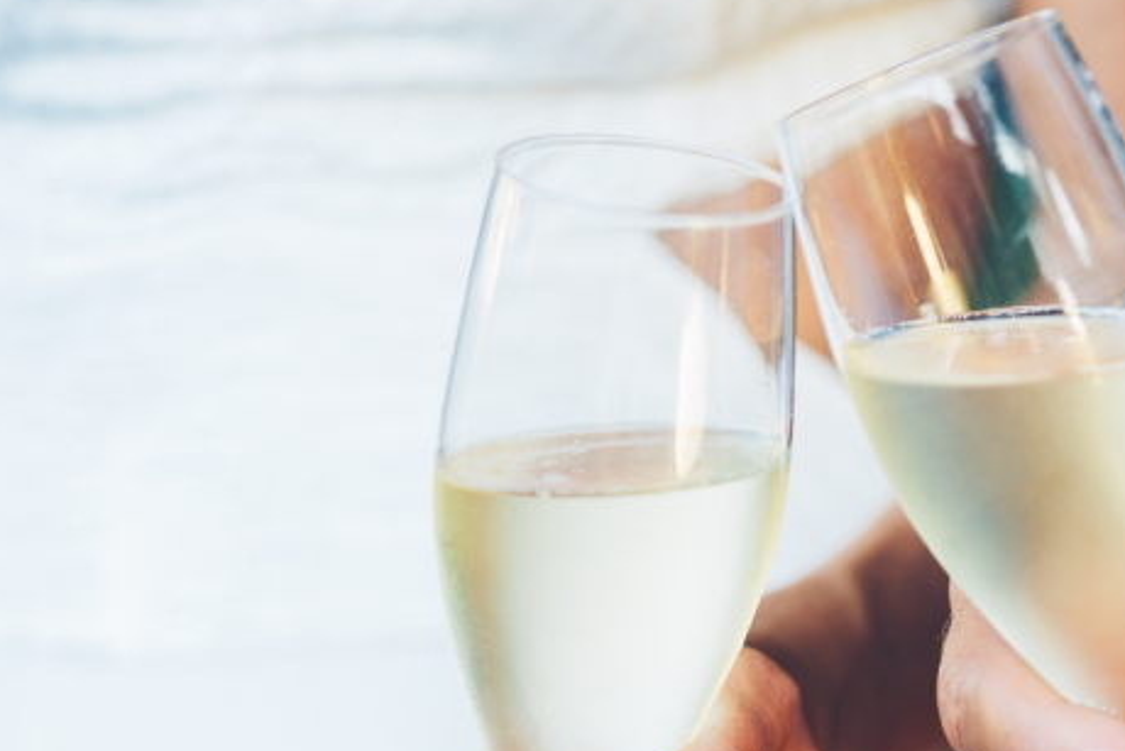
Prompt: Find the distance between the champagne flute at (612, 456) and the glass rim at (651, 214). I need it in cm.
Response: Roughly 4 centimeters

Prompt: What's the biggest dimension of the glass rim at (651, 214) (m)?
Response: Roughly 0.06 meters

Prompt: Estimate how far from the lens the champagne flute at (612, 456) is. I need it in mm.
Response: Roughly 285 millimeters

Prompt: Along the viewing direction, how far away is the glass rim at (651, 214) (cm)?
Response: Roughly 27 centimeters

